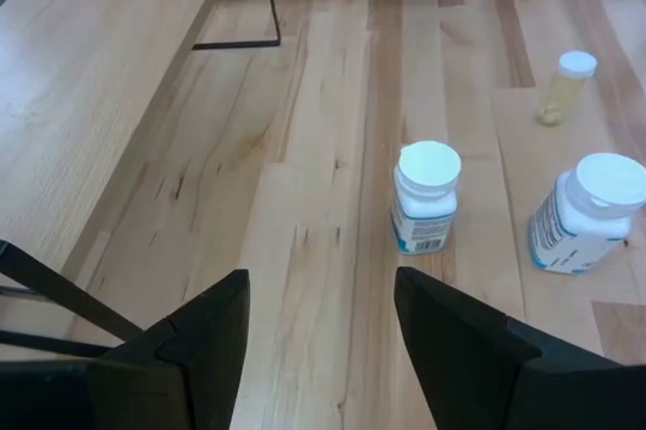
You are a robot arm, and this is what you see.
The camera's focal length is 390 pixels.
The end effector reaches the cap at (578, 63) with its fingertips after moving 22.5 centimetres right, 6.8 centimetres up and 23.8 centimetres forward.
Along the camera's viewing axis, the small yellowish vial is 33.4 centimetres out.
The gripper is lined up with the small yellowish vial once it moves 22.8 centimetres right and 3.8 centimetres up.
